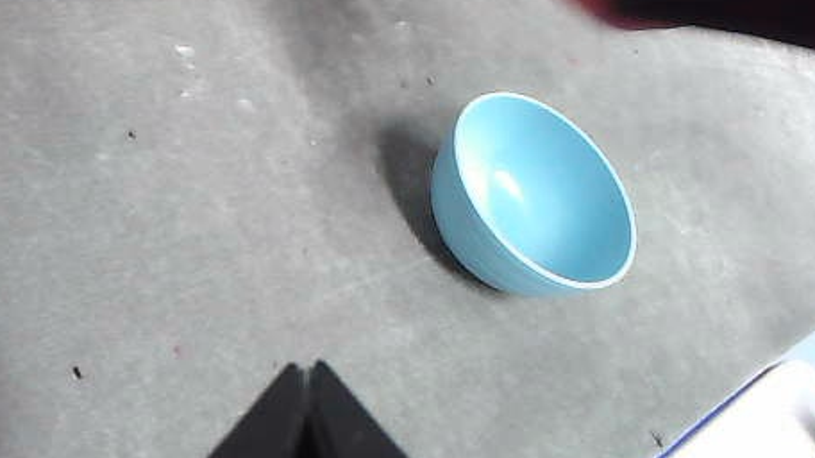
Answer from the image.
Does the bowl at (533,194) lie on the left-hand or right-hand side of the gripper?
right
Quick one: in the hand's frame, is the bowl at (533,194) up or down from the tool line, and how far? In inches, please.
down: 4 in
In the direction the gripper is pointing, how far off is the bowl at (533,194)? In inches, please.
14 in
